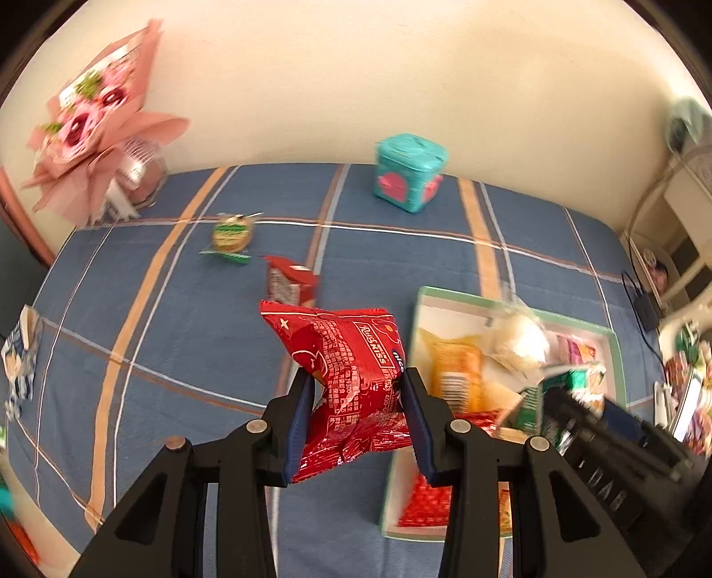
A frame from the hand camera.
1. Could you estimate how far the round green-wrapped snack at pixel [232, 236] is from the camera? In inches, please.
Approximately 12.2 inches.
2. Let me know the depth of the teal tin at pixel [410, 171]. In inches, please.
12.2 inches or so.
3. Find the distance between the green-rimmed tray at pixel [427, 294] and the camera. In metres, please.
0.277 metres or so.
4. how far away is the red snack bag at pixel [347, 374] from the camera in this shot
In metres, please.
Somewhere near 0.100 metres.
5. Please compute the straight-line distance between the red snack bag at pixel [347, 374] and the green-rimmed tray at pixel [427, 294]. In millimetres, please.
They're about 197 millimetres apart.
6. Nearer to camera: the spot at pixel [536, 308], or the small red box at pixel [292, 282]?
It looks like the small red box at pixel [292, 282] is nearer.
